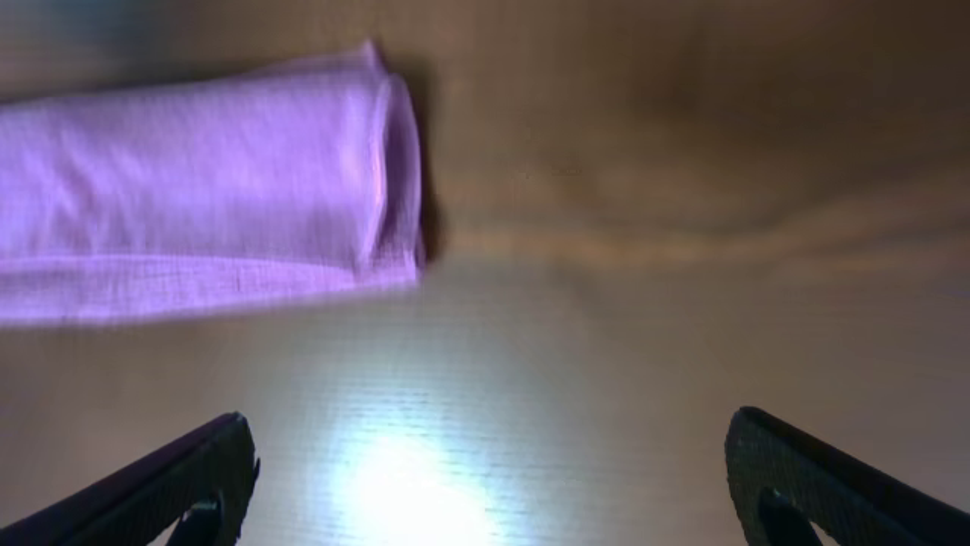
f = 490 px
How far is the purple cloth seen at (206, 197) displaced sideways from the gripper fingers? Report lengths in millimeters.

Left 123 millimeters.

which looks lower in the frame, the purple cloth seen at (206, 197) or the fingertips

The fingertips.

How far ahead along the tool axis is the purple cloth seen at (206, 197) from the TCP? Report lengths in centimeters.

14 centimeters.

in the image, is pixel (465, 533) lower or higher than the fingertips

Lower.

